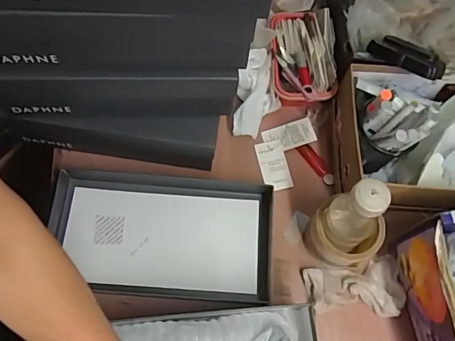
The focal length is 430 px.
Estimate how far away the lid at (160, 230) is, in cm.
61.0
